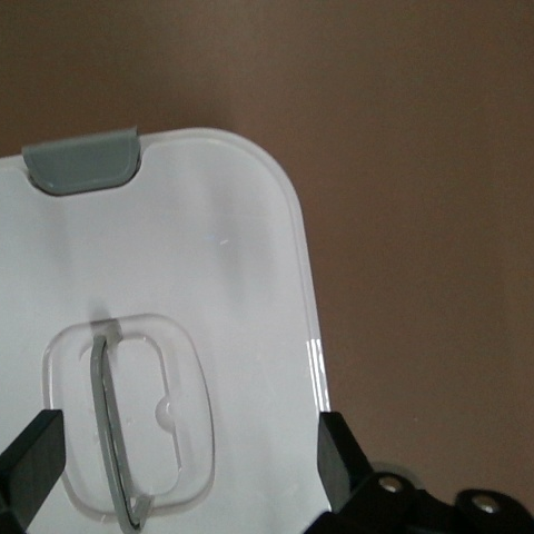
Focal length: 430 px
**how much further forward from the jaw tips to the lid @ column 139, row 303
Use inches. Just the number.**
3.4

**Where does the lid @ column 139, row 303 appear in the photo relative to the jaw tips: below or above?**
above

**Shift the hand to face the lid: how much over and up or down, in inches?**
left by 1.4, then up by 1.4

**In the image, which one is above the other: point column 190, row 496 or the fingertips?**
the fingertips

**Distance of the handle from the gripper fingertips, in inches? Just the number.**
5.2

